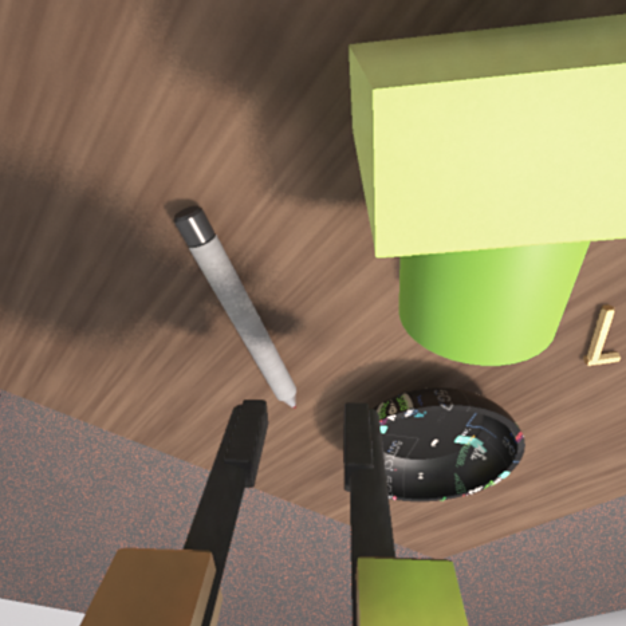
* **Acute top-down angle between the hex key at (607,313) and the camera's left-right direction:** 76 degrees
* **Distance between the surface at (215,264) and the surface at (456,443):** 17 cm
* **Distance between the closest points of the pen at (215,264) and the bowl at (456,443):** 3 cm
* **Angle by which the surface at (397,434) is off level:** 0 degrees
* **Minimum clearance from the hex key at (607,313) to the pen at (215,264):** 14 cm
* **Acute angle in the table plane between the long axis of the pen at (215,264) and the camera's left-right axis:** 72 degrees
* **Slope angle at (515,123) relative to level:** 0 degrees
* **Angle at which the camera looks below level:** 52 degrees
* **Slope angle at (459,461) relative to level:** 45 degrees
